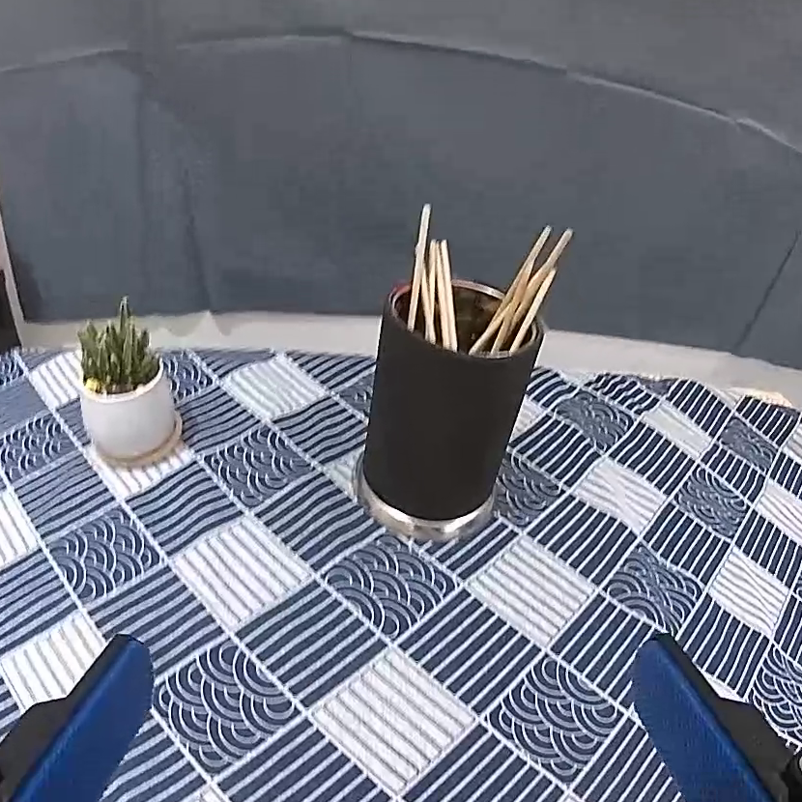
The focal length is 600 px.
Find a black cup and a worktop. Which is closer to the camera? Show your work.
Black cup: pixel (450, 415), depth ≈ 37.5 cm
Worktop: pixel (730, 464), depth ≈ 56.1 cm
Depths: 37.5 < 56.1
Answer: black cup
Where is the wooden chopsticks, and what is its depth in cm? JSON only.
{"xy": [519, 302], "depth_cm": 39.3}
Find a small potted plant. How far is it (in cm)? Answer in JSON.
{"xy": [127, 396], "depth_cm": 41.3}
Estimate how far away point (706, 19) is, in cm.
40.2
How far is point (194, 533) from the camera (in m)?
0.423
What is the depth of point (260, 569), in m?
0.411
